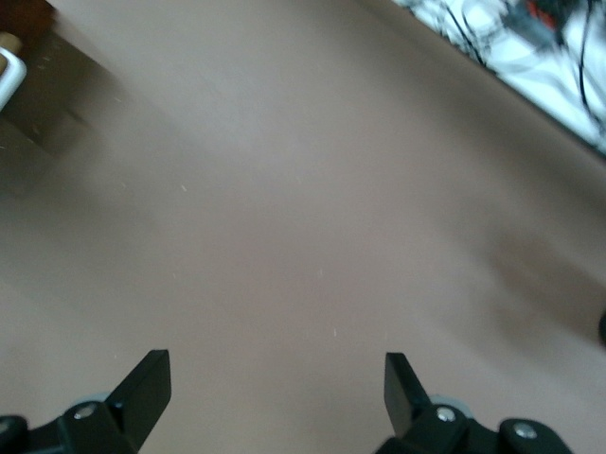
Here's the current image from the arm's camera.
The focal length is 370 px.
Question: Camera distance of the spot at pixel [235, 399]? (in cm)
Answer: 60.5cm

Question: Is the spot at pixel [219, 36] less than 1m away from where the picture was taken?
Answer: yes

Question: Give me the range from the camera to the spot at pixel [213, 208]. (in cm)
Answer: 60.5cm

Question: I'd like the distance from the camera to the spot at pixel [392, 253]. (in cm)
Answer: 59.8cm

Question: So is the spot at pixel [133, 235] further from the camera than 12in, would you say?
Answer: yes

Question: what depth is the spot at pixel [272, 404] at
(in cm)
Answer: 60.4cm

